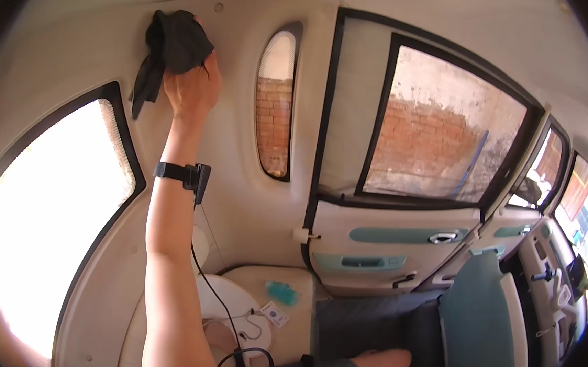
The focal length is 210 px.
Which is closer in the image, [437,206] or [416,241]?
[437,206]

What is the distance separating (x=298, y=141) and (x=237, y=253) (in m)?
0.450

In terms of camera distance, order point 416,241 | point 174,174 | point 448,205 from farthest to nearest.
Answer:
point 416,241 → point 448,205 → point 174,174

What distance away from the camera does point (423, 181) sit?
5.109 ft

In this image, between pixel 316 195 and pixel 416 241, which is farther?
pixel 416 241

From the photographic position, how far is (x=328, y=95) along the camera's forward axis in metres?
0.349

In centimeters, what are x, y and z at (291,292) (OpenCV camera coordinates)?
(-0.8, 36.6, 64.3)

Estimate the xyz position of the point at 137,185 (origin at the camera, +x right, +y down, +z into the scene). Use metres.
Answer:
(-0.329, 0.005, 0.359)

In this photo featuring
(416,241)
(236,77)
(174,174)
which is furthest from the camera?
(416,241)

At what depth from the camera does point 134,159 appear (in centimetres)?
33.8

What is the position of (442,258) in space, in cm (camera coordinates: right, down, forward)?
(61.1, 31.2, 67.7)

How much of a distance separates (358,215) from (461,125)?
143.6 cm

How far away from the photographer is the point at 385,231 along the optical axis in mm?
567

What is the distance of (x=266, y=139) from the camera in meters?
1.479

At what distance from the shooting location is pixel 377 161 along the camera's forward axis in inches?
60.78

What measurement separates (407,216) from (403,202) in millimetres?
46

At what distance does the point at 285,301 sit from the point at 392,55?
0.736 m

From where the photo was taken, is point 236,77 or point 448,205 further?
point 448,205

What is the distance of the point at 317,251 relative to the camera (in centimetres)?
64.7

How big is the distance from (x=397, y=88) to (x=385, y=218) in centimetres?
103.7

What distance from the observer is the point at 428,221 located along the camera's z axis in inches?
21.54

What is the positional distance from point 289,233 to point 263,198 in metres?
0.159

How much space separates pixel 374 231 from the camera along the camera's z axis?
56.8 centimetres
